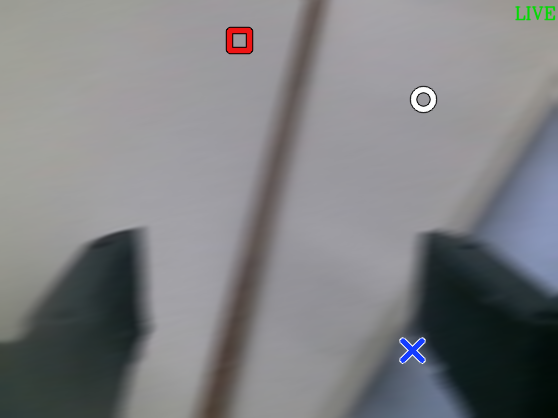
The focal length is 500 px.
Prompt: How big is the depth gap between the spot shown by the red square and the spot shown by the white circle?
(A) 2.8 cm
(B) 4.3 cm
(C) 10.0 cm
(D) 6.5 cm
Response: (B) 4.3 cm

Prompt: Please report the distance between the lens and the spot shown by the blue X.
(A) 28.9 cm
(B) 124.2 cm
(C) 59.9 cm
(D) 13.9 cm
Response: (D) 13.9 cm

